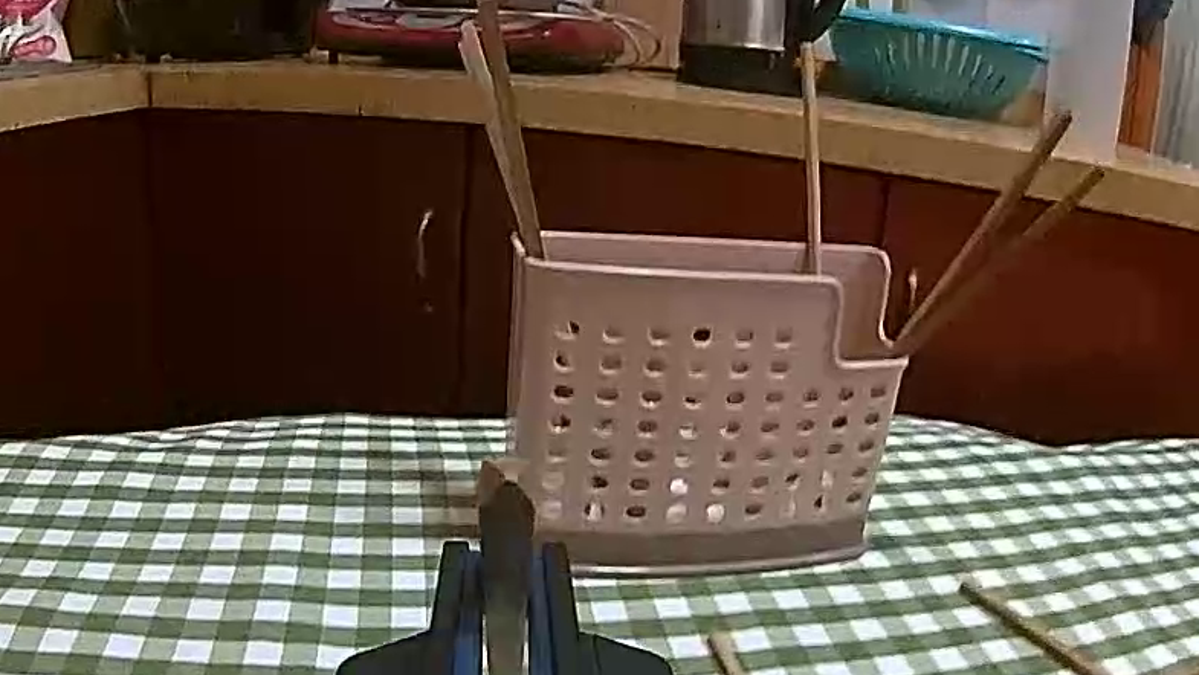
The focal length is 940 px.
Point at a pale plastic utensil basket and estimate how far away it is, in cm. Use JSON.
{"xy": [697, 393], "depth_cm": 39.9}
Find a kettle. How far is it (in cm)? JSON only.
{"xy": [755, 0], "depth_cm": 91.1}
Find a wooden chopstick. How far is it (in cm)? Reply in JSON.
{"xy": [1069, 654], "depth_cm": 35.3}
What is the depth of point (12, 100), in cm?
71.4
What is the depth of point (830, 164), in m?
0.746
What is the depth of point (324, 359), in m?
0.944
